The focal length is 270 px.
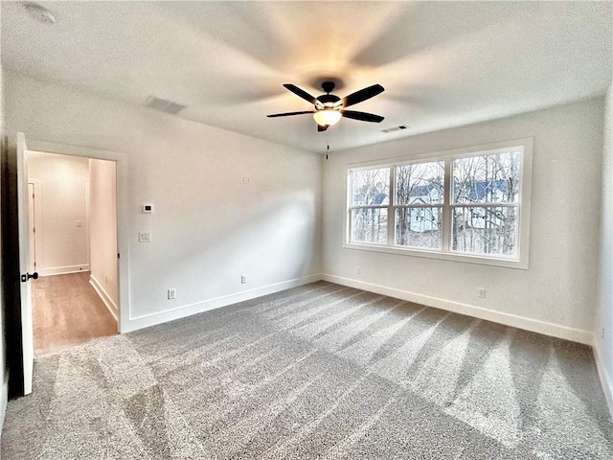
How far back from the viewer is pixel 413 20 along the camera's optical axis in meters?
1.72

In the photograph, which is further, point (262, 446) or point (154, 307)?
point (154, 307)

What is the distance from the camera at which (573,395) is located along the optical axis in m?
2.08

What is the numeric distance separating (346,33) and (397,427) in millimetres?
2655

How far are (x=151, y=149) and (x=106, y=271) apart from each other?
2.18 metres

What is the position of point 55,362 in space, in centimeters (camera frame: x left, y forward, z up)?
(232, 248, -123)

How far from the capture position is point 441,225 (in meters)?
4.07

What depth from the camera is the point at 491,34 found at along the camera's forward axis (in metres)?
1.83

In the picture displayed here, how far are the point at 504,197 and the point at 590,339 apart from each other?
177cm

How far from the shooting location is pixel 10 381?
2.14 meters

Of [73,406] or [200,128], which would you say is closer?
[73,406]

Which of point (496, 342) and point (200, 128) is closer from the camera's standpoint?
point (496, 342)

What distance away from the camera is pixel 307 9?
162cm

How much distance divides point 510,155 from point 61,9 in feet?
14.8

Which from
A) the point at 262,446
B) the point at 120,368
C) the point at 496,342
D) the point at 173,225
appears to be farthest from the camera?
the point at 173,225

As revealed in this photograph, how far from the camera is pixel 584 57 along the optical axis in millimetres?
2061

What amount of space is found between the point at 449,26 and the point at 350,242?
148 inches

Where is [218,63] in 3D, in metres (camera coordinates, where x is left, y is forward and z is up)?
(0.73, 2.22, 1.37)

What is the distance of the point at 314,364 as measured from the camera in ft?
8.16

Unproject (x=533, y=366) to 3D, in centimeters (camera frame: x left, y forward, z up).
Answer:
(-210, 248, -126)

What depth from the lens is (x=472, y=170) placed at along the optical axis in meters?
3.77

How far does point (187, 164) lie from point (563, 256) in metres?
4.66

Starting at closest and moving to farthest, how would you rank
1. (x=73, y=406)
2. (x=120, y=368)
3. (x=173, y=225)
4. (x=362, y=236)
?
1. (x=73, y=406)
2. (x=120, y=368)
3. (x=173, y=225)
4. (x=362, y=236)
